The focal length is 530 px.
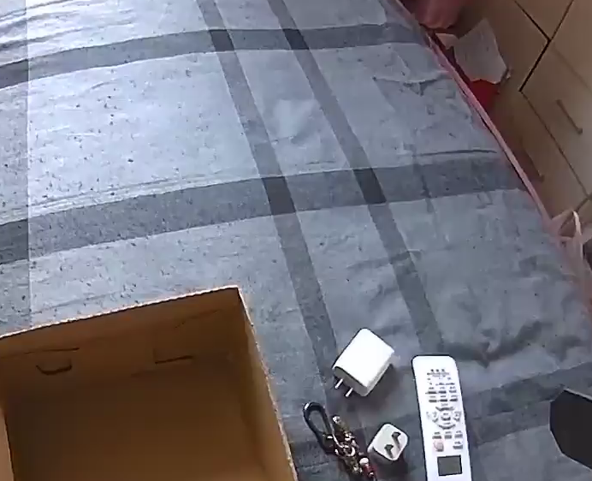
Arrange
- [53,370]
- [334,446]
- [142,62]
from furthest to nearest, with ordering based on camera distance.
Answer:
[142,62]
[334,446]
[53,370]

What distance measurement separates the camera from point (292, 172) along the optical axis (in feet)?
2.056

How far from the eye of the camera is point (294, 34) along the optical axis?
78.8 cm

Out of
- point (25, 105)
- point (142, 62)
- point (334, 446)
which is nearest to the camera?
point (334, 446)

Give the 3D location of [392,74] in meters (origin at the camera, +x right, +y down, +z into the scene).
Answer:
(0.153, -0.256, 0.770)

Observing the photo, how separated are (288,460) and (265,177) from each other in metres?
0.358

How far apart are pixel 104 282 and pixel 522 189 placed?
55.1cm

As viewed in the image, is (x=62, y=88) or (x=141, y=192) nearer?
(x=141, y=192)

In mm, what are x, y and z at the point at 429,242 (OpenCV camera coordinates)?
(157, -3, 607)

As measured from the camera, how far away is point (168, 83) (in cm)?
68.1

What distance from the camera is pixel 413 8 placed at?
138.3cm

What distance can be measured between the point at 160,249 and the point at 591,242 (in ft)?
3.969

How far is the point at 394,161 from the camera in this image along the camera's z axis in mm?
670

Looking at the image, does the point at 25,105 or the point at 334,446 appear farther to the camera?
the point at 25,105

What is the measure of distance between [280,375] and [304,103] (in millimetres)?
385

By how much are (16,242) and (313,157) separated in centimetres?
36.0

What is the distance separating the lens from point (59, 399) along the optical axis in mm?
422

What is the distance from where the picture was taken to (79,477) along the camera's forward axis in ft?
1.269

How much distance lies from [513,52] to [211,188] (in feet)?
3.778

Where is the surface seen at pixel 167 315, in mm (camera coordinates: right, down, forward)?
(-98, 57, 391)

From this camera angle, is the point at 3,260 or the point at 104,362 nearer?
the point at 104,362

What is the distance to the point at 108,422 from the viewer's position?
0.420m

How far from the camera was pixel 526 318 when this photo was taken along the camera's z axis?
56.8 centimetres
